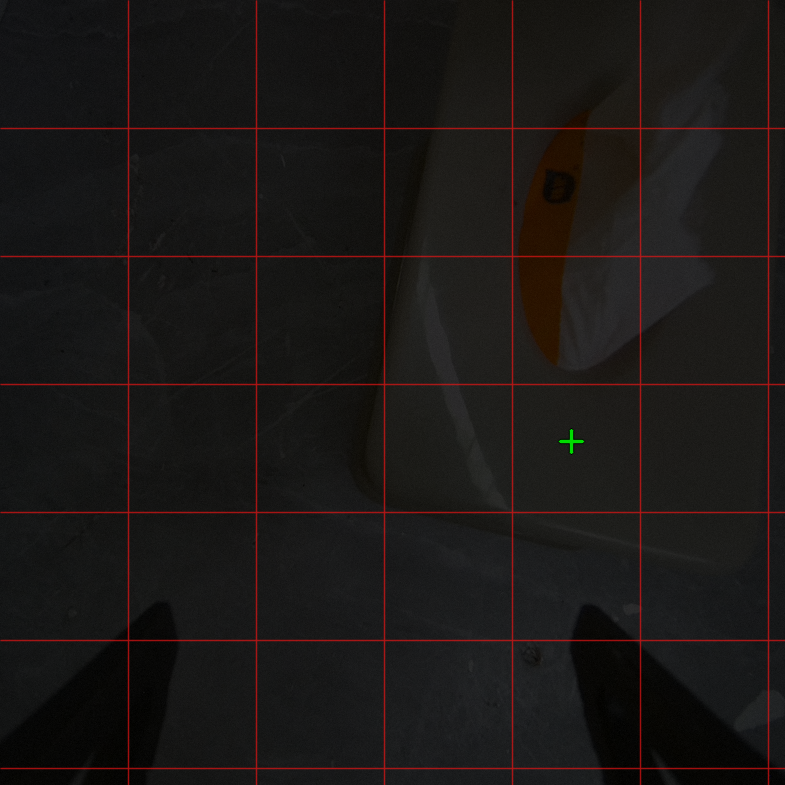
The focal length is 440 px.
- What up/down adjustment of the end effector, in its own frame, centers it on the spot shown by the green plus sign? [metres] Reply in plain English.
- The spot shown by the green plus sign is 0.012 m up.
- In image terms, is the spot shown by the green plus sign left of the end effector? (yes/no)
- No.
